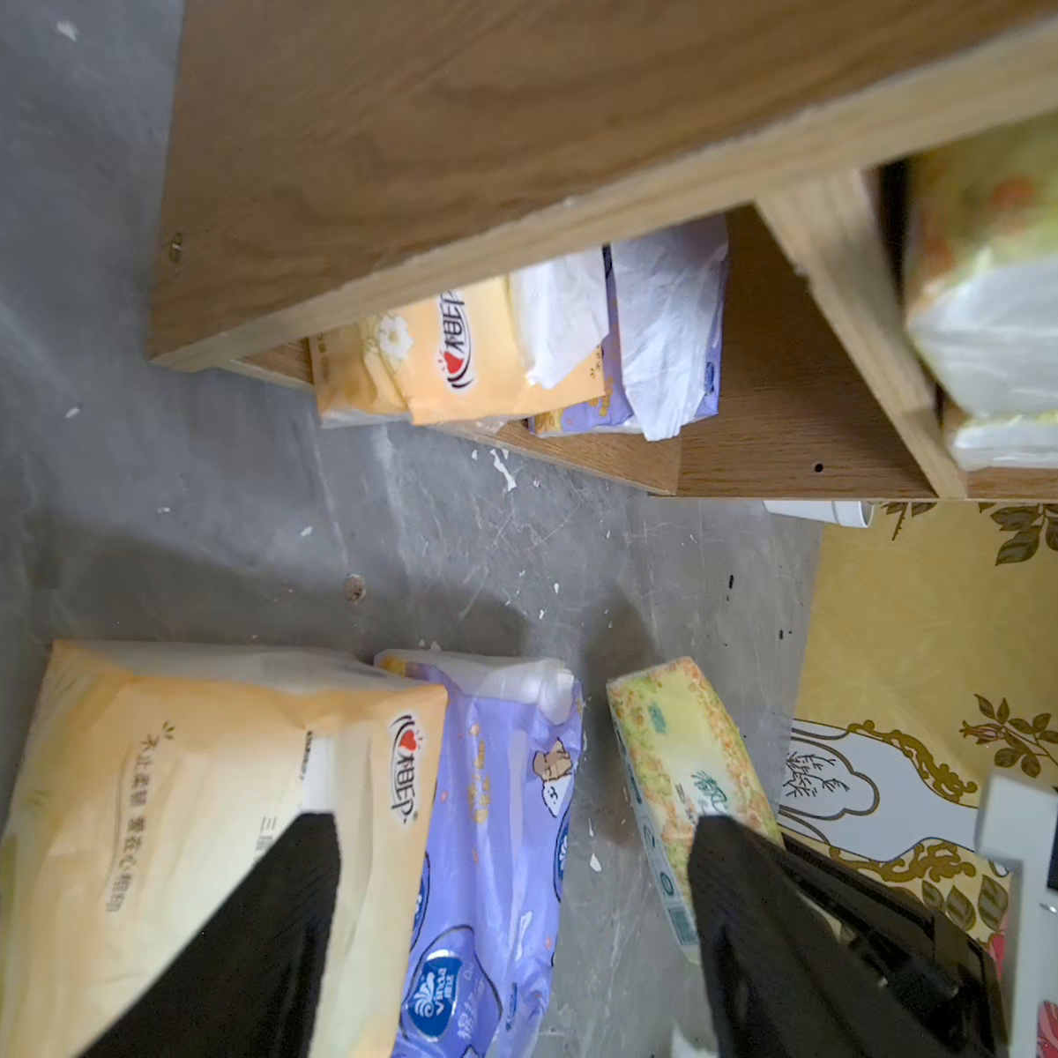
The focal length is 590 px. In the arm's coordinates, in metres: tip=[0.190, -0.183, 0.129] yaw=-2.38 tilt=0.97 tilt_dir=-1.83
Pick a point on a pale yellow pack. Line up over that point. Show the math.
Pale yellow pack: at (185, 747)
Going straight down, the gripper lands at: (266, 735)
Gap right in the picture ≈ -0.017 m
Gap up in the picture ≈ 0.002 m
Picture right, in the arm's axes = (cos(yaw), sin(yaw)) = (cos(-2.38), sin(-2.38)) = (-0.724, -0.690)
Picture up, in the arm's axes = (-sin(yaw), cos(yaw)) = (0.690, -0.724)
Move = gap right × picture right + gap up × picture up = -0.017 × (-0.724, -0.690) + 0.002 × (0.690, -0.724) = (0.014, 0.010) m
Target = tip + move = (0.190, -0.183) + (0.014, 0.010) = (0.204, -0.173) m
Distance to move = √(0.014² + 0.010²) = 0.017 m
Lined up before the move (within 0.02 m)? 0.017 < 0.02, so yes
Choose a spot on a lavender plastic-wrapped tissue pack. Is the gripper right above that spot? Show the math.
Lavender plastic-wrapped tissue pack: at (491, 890)
Going straight down, the gripper lands at: (266, 735)
Gap right in the picture ≈ 0.080 m
Gap up in the picture ≈ -0.074 m
Picture right, in the arm's axes = (cos(yaw), sin(yaw)) = (cos(-2.38), sin(-2.38)) = (-0.724, -0.690)
Picture up, in the arm's axes = (-sin(yaw), cos(yaw)) = (0.690, -0.724)
Move = gap right × picture right + gap up × picture up = 0.080 × (-0.724, -0.690) + (-0.074) × (0.690, -0.724) = (-0.109, -0.002) m
Target = tip + move = (0.190, -0.183) + (-0.109, -0.002) = (0.081, -0.185) m
Distance to move = √((-0.109)² + (-0.002)²) = 0.109 m
Lined up (within 0.02 m)? 0.109 ≥ 0.02, so no
